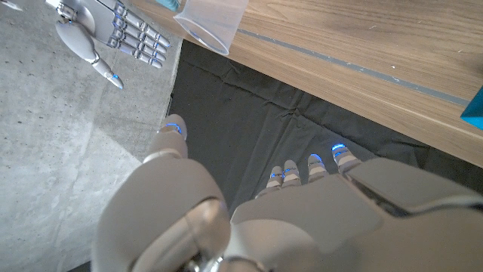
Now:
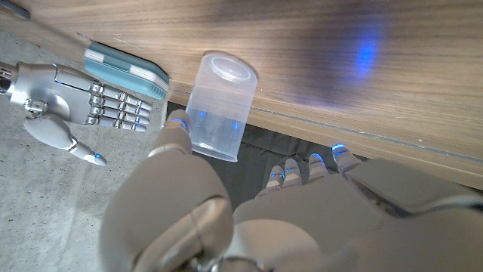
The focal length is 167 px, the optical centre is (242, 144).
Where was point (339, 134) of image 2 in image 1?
[331, 71]
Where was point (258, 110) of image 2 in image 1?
[261, 39]
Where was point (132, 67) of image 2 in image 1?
out of view
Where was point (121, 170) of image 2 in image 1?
[133, 100]
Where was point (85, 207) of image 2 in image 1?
[101, 125]
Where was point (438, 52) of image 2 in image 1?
out of view
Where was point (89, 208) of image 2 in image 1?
[104, 127]
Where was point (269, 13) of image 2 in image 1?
out of view
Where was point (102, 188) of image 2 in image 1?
[116, 112]
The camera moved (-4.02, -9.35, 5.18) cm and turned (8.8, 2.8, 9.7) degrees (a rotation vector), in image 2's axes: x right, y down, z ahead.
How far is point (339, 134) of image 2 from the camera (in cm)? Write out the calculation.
Match in image 1: (331, 71)
Lens distortion: small, but non-square pixels can throw off triangulation
Depth by eye ~ 32.0 cm
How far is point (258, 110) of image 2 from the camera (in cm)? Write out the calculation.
Match in image 1: (261, 39)
Lens distortion: small, but non-square pixels can throw off triangulation
Depth by eye ~ 35.7 cm
